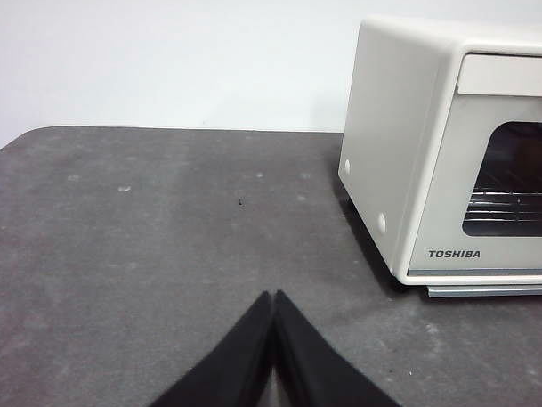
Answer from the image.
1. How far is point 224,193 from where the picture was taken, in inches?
19.9 inches or so.
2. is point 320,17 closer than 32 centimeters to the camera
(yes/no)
No.
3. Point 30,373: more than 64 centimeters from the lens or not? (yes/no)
No.
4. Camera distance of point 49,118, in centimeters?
Depth: 70.2 centimeters.
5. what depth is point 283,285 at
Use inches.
About 13.9 inches from the camera.
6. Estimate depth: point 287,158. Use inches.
It's roughly 24.6 inches from the lens.
